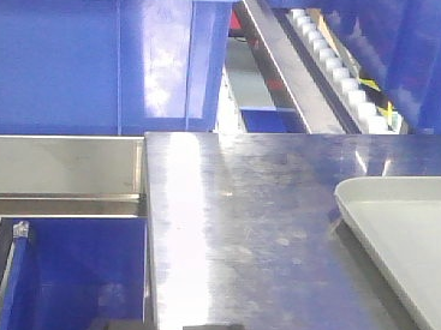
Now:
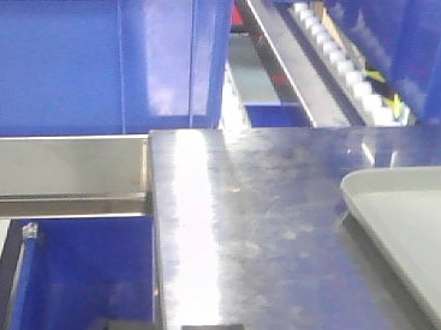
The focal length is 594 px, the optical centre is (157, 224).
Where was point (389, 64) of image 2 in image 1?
[385, 72]
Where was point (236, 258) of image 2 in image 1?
[229, 263]
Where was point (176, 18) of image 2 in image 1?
[174, 20]
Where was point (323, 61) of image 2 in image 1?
[319, 68]
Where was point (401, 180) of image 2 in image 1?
[394, 189]
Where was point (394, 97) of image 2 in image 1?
[387, 106]
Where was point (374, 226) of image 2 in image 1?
[366, 234]
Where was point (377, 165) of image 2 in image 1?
[370, 173]
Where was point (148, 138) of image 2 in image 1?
[143, 140]
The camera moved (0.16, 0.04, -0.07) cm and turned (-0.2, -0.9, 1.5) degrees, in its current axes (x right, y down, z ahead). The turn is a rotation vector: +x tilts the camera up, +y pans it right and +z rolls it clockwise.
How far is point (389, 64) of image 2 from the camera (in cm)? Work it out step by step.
Same point in image 1: (385, 72)
Lens distortion: small
Without the rotation = (385, 72) rotated by (0.2, 0.9, -1.5) degrees = (392, 63)
Shift in x = 392 - 389 = 3 px, too small to triangulate
Depth ≈ 67.2 cm
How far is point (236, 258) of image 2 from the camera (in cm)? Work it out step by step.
Same point in image 1: (229, 263)
Lens distortion: small
Without the rotation = (229, 263) rotated by (0.2, 0.9, -1.5) degrees = (239, 259)
Shift in x = 239 - 236 = 3 px, too small to triangulate
Depth ≈ 37.0 cm
